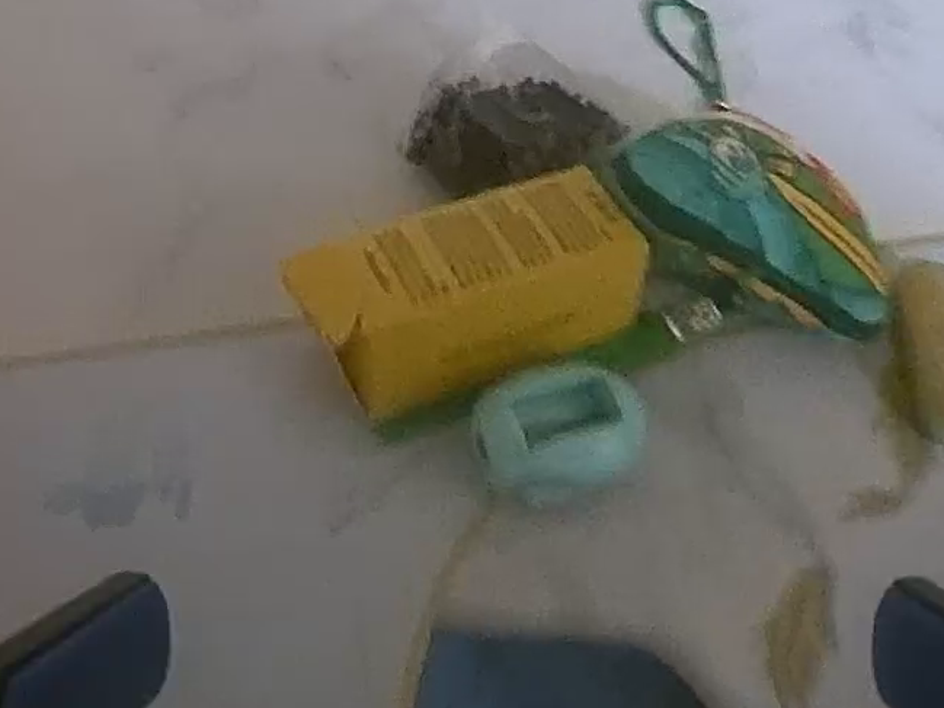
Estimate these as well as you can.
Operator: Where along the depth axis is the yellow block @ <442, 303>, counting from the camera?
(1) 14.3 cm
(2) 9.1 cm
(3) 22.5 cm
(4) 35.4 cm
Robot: 3
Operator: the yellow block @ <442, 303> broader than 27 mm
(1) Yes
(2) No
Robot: 1
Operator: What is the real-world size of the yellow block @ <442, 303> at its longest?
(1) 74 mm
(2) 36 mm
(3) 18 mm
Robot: 1
